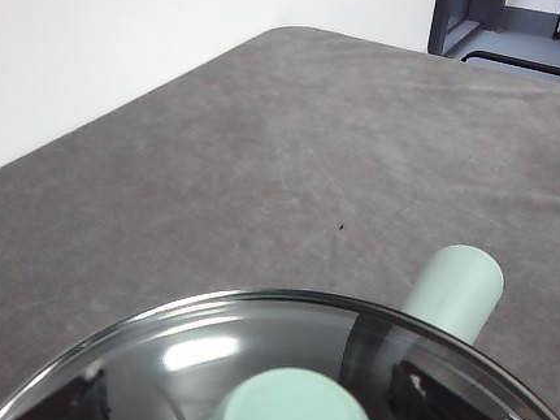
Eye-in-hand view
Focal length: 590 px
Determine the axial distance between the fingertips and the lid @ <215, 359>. 6.0cm.
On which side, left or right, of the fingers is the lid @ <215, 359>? Left.
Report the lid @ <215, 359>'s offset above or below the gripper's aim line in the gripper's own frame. 3.2cm down.
